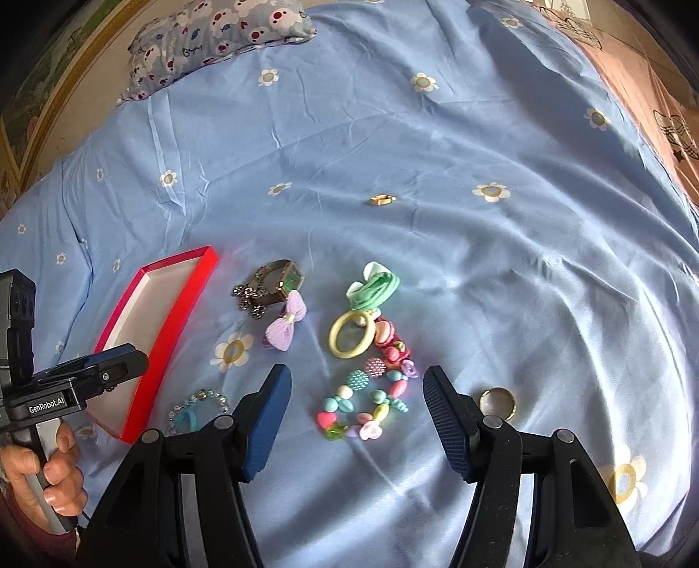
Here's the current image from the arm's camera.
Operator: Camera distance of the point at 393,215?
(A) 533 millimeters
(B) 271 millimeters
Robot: (B)
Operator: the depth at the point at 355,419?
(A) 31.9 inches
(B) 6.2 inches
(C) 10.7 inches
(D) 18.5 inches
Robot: (B)
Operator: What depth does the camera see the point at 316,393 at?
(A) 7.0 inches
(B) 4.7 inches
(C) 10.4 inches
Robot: (A)
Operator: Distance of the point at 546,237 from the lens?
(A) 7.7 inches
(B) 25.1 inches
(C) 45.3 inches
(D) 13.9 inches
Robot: (A)
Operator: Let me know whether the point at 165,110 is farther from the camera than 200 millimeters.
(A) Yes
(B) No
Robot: (A)
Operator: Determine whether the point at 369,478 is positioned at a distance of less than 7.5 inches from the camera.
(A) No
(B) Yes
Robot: (B)
